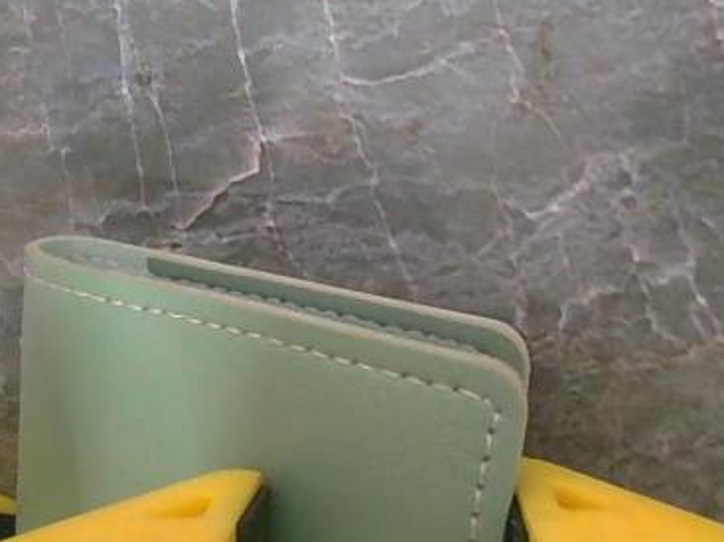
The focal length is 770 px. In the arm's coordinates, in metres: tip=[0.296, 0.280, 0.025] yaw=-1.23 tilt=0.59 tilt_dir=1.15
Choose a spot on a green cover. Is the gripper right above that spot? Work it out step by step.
Green cover: at (176, 369)
Spot straight below the gripper: (381, 496)
Offset right in the image ≈ -0.025 m
Offset up in the image ≈ 0.014 m
Image right, in the arm's axes = (cos(yaw), sin(yaw)) = (cos(-1.23), sin(-1.23)) = (0.334, -0.942)
Image up, in the arm's axes = (-sin(yaw), cos(yaw)) = (0.942, 0.334)
Move = offset right * image right + offset up * image up = -0.025 * (0.334, -0.942) + 0.014 * (0.942, 0.334) = (0.005, 0.028) m
Target = tip + move = (0.296, 0.280) + (0.005, 0.028) = (0.301, 0.308) m
Distance to move = sqrt(0.005^2 + 0.028^2) = 0.028 m
Lined up (within 0.02 m)? 0.028 >= 0.02, so no
